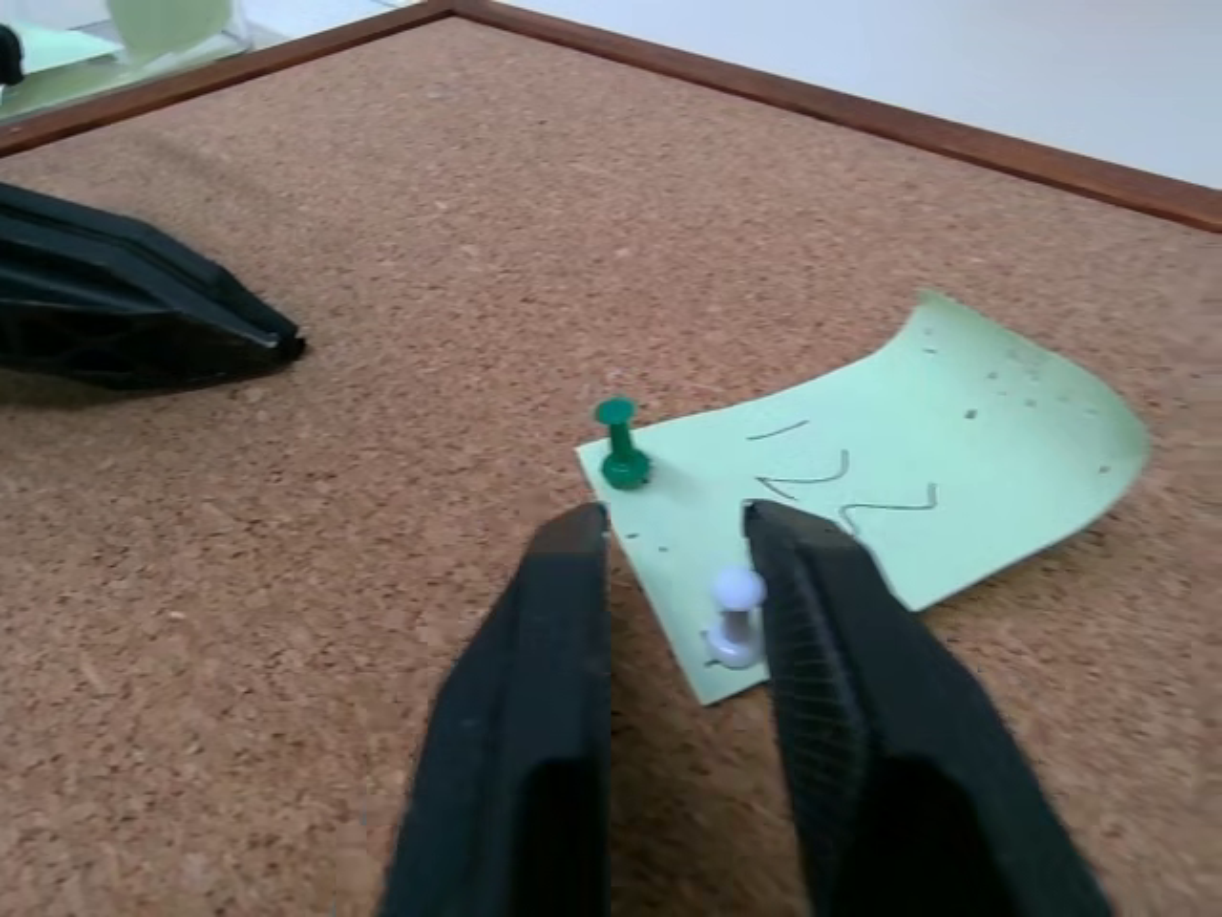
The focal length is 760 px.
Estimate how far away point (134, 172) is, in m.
0.212
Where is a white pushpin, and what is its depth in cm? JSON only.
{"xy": [732, 614], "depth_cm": 9.3}
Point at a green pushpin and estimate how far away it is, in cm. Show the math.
Pixel: (619, 442)
Opposite edges: (619, 398), (628, 489)
Span in pixels = sqrt((628 - 619)^2 + (489 - 398)^2) = 91 px
Real span: about 1.5 cm
Depth = focal length * real span / span in pixels = 760 * 1.5 / 91 = 12.5 cm
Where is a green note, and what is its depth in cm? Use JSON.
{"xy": [867, 490], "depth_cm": 11.9}
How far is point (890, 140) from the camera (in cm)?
21.2
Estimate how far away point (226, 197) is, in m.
0.200
